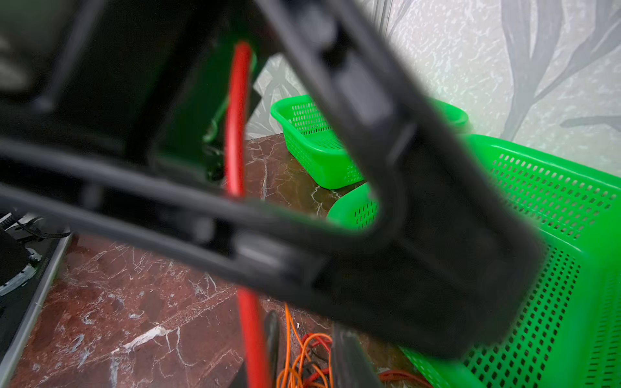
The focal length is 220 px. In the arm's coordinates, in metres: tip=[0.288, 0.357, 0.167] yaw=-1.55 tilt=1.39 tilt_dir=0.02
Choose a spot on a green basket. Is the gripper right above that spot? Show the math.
Green basket: at (559, 349)
Spot straight below the gripper: below the image
Error right in the image ~ 0.265 m
Error up in the image ~ 0.041 m
Image right, in the arm's axes = (cos(yaw), sin(yaw)) = (cos(-1.55), sin(-1.55)) = (0.021, -1.000)
Image up, in the arm's axes = (-sin(yaw), cos(yaw)) = (1.000, 0.021)
Move = error right * image right + error up * image up = 0.265 * (0.021, -1.000) + 0.041 * (1.000, 0.021) = (0.047, -0.264) m
Target = tip + move = (0.288, 0.357) + (0.047, -0.264) = (0.335, 0.093) m
Distance to move = sqrt(0.047**2 + (-0.264)**2) = 0.268 m
Lined up (within 0.02 m)? 0.268 >= 0.02, so no
